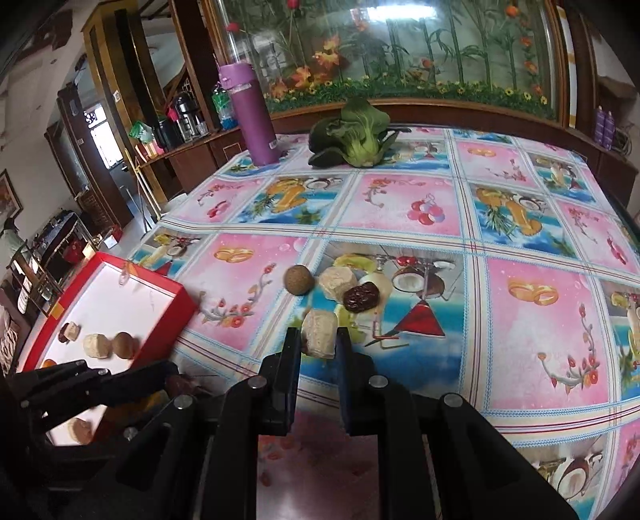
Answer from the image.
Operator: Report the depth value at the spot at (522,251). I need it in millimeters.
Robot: I'd estimate 169 millimeters.
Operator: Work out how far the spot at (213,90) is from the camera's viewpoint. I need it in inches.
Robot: Its depth is about 41.2 inches.
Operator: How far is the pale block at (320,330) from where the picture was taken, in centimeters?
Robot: It's roughly 12.3 centimeters from the lens.
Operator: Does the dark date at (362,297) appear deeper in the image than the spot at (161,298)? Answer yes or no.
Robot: No
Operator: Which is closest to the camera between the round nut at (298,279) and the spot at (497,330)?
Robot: The spot at (497,330) sits closer.
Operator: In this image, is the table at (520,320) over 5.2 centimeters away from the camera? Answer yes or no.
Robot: Yes
